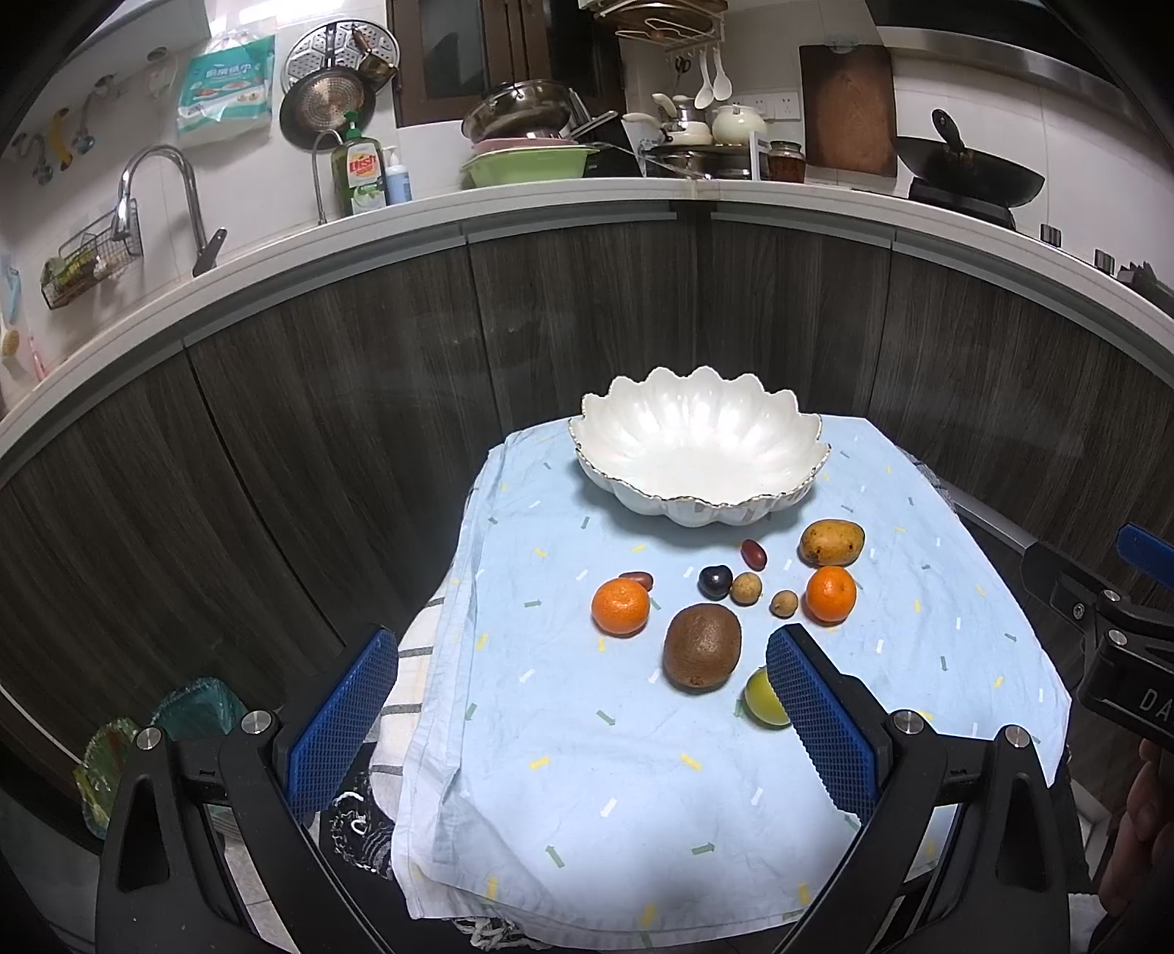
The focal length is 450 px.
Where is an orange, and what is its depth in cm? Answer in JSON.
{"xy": [621, 601], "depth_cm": 33.6}
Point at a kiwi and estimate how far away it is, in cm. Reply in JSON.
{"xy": [703, 643], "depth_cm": 28.3}
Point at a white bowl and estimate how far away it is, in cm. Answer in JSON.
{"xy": [698, 448], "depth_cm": 54.3}
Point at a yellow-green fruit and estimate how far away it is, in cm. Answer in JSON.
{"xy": [760, 697], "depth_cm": 25.8}
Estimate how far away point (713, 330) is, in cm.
80.7
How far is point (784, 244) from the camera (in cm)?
58.5
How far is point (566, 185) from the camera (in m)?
0.530
